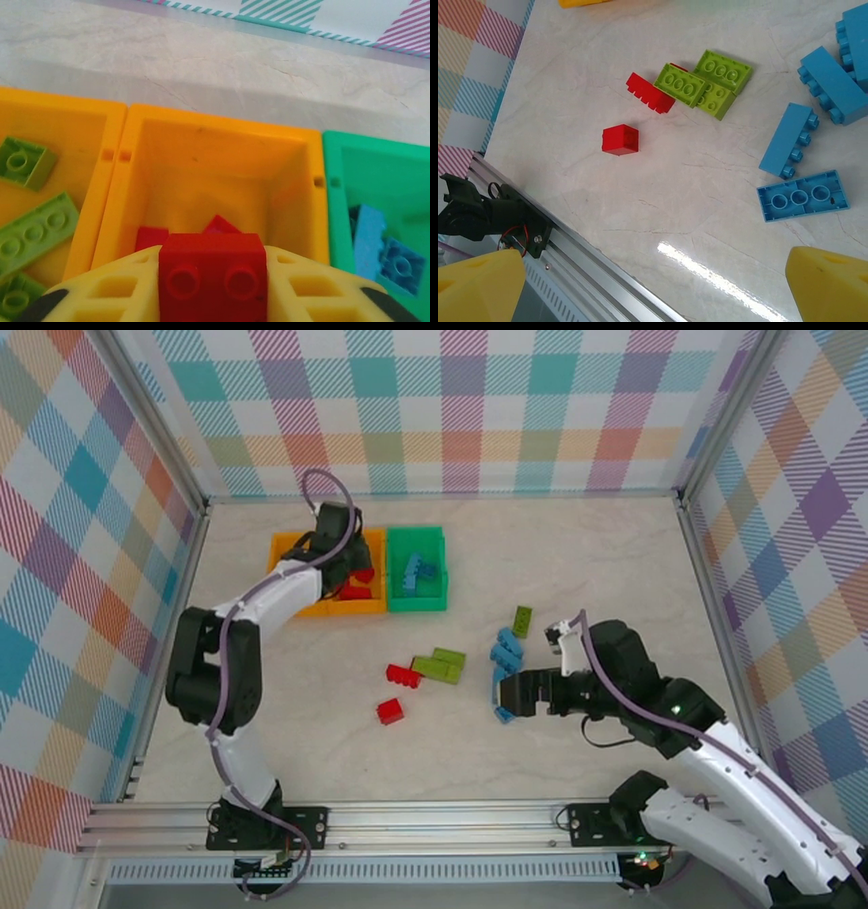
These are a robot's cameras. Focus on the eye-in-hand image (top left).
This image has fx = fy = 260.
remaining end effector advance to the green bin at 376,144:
8.7 centimetres.
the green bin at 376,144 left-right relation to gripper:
Right.
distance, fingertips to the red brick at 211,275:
1.9 centimetres.
